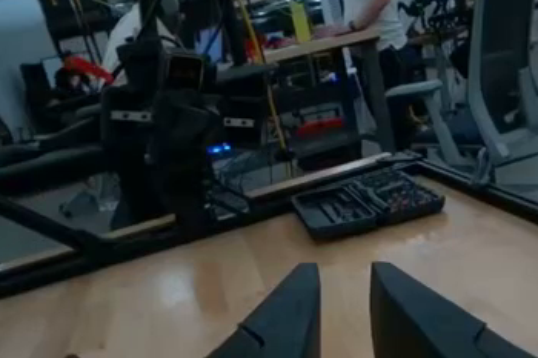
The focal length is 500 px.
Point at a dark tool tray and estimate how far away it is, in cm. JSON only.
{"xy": [378, 200], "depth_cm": 66.9}
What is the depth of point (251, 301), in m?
0.524
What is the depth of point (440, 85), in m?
2.033
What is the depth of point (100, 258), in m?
0.724
